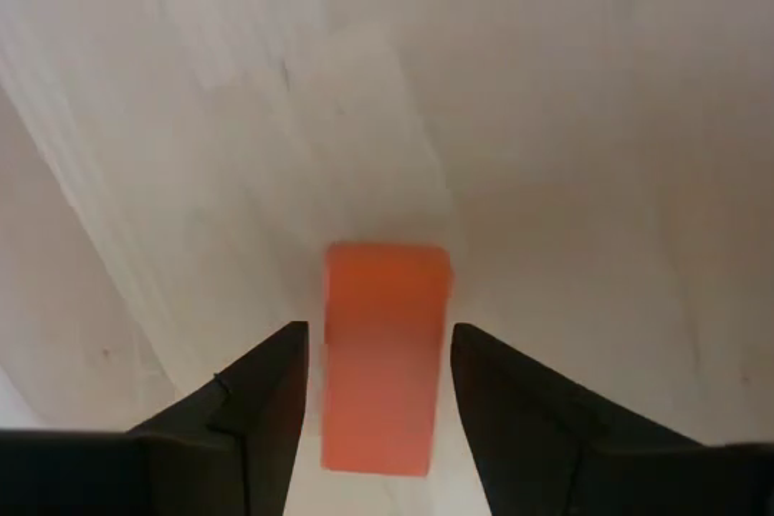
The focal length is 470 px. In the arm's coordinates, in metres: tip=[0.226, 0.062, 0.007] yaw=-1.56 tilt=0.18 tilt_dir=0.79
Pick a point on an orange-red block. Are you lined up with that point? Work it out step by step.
Orange-red block: at (384, 357)
Spot straight below the gripper: (384, 329)
Offset right in the picture ≈ 0.000 m
Offset up in the picture ≈ -0.008 m
Picture right, in the arm's axes = (cos(yaw), sin(yaw)) = (cos(-1.56), sin(-1.56)) = (0.011, -1.000)
Picture up, in the arm's axes = (-sin(yaw), cos(yaw)) = (1.000, 0.011)
Move = offset right · picture right + offset up · picture up = 0.000 · (0.011, -1.000) + (-0.008) · (1.000, 0.011) = (-0.008, 0.000) m
Target = tip + move = (0.226, 0.062) + (-0.008, 0.000) = (0.218, 0.062) m
Length of the move = √((-0.008)² + 0.000²) = 0.008 m
Lined up (within 0.02 m)? 0.008 < 0.02, so yes
